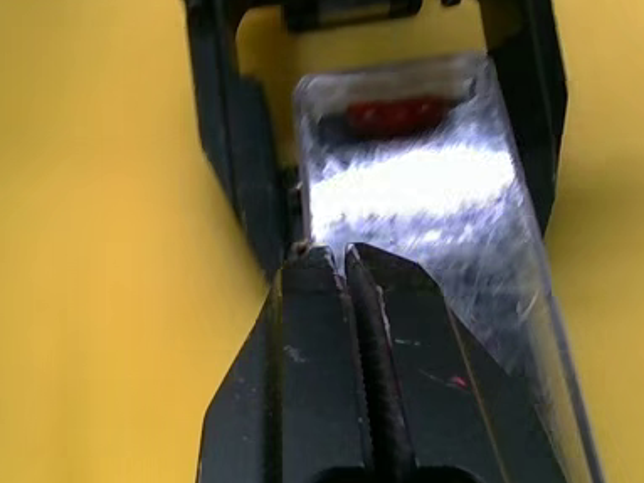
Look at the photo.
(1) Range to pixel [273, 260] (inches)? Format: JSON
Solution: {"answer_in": 5.1}
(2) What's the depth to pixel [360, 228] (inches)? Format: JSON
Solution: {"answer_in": 4.7}
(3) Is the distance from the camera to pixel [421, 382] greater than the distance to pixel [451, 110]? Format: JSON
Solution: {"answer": false}
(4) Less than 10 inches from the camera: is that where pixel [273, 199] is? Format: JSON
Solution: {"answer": true}
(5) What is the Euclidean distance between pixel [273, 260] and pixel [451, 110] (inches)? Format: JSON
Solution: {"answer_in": 1.8}
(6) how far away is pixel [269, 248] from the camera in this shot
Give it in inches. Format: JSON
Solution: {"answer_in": 5.2}
